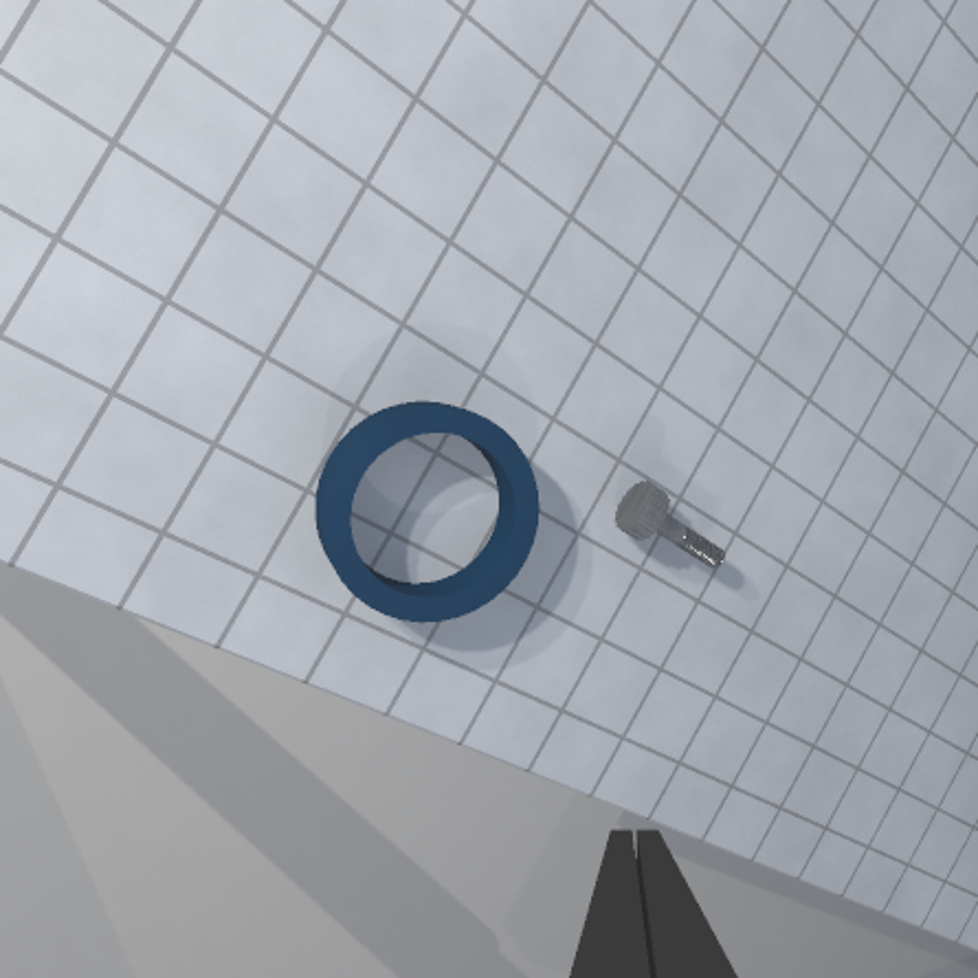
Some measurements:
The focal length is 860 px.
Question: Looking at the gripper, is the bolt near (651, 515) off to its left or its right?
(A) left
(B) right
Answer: B

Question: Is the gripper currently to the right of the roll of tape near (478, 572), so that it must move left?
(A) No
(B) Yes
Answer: B

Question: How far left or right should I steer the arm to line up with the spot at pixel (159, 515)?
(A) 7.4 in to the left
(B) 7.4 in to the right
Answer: A

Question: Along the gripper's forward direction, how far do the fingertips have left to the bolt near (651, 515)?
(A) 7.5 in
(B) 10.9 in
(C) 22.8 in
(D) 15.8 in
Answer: B

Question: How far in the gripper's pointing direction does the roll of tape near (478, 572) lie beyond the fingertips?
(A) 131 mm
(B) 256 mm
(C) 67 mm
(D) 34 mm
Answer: B

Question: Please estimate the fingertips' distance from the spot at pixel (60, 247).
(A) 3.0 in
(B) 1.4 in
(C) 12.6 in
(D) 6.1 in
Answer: C

